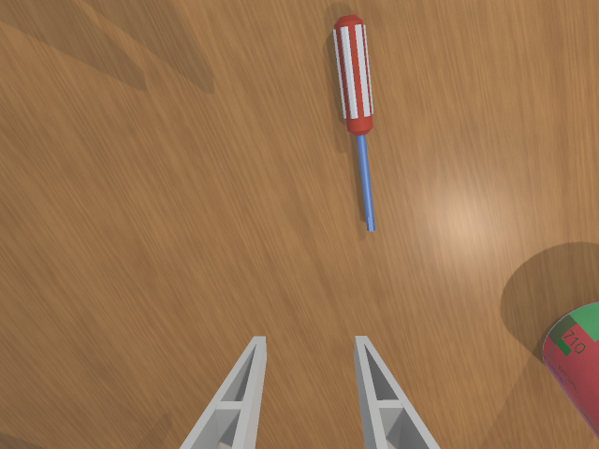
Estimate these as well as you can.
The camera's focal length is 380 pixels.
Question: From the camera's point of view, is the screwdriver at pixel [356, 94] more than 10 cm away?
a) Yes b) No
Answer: a)

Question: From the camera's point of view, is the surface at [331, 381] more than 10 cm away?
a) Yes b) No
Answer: a)

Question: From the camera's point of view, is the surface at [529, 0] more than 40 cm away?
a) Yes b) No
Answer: b)

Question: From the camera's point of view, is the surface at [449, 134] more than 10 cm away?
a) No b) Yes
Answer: b)

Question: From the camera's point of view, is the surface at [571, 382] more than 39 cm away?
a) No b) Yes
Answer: a)

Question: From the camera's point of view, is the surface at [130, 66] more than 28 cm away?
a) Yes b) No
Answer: b)

